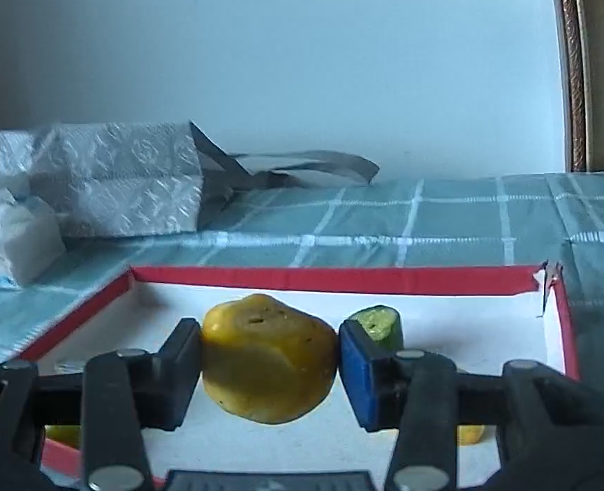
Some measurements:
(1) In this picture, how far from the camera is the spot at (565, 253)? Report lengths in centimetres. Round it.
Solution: Roughly 38 cm.
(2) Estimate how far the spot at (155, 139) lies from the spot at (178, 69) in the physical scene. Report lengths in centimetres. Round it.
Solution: Roughly 32 cm.
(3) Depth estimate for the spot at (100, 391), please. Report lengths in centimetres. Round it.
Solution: Roughly 8 cm.
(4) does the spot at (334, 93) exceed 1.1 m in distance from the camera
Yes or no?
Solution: No.
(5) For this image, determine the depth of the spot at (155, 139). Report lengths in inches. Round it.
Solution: Roughly 20 in.
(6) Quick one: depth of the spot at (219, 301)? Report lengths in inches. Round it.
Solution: Roughly 15 in.
